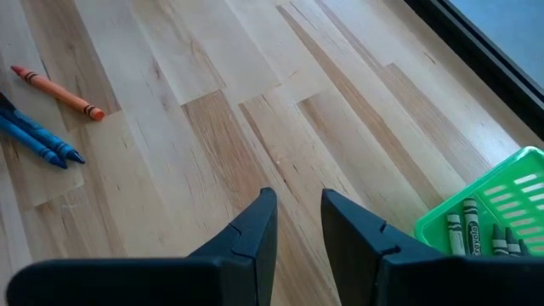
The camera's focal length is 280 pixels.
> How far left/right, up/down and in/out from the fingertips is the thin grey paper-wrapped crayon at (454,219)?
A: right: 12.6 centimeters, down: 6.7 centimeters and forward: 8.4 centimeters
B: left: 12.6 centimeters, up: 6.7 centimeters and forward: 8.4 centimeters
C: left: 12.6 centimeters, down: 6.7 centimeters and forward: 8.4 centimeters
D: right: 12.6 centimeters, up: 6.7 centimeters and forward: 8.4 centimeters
A
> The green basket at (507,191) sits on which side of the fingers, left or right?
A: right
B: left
A
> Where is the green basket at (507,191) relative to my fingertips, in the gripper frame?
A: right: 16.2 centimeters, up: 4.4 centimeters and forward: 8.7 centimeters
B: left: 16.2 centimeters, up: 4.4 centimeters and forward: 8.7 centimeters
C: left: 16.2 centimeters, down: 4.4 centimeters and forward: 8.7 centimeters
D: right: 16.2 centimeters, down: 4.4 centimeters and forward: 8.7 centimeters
D
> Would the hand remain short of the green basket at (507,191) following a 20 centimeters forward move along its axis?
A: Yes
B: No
B
